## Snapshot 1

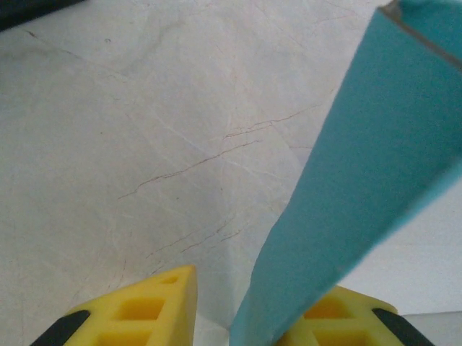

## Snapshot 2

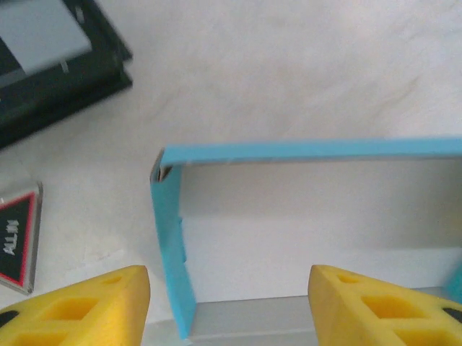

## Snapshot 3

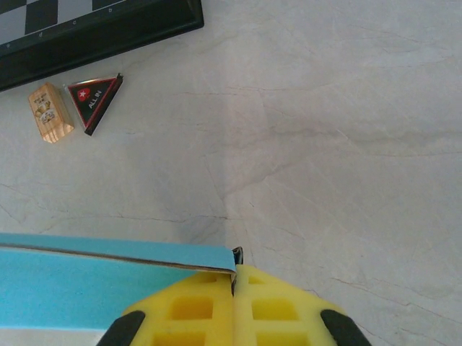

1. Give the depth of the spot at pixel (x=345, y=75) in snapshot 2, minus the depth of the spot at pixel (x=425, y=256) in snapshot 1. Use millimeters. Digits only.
78
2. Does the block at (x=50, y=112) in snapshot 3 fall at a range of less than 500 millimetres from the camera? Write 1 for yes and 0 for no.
1
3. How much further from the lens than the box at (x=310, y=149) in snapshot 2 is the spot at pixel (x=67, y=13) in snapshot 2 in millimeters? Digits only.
50
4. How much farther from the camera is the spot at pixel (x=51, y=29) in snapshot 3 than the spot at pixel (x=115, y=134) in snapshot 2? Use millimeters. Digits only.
68
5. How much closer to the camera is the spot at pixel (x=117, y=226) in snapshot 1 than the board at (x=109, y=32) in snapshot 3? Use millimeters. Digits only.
174
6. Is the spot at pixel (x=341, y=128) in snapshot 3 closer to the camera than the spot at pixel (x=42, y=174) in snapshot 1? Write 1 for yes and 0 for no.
0
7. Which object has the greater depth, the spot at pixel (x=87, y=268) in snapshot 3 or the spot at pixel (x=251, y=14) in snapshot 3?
spot at pixel (x=251, y=14) in snapshot 3
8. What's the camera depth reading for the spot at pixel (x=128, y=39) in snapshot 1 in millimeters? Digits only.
115
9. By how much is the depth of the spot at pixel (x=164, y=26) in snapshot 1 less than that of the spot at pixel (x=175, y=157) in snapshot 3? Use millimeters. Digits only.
132
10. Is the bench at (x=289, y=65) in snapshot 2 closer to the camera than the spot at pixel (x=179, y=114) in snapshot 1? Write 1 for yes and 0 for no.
0
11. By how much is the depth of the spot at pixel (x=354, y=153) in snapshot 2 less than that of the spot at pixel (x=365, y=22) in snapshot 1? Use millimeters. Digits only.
81
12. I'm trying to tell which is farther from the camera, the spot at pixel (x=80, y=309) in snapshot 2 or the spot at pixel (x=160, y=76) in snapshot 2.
spot at pixel (x=160, y=76) in snapshot 2
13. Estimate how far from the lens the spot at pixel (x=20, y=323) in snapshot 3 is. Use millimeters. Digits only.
104
